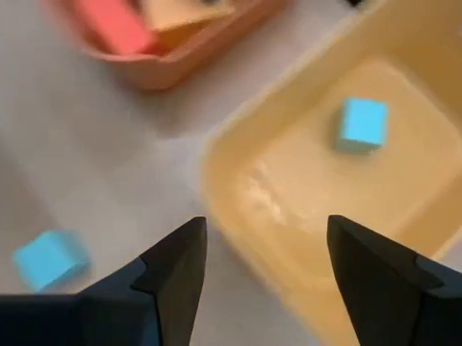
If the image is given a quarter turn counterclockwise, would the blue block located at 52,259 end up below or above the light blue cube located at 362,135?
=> below
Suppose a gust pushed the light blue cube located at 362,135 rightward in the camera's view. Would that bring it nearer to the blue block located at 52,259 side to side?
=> no
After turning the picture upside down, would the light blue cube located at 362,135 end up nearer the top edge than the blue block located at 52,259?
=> no
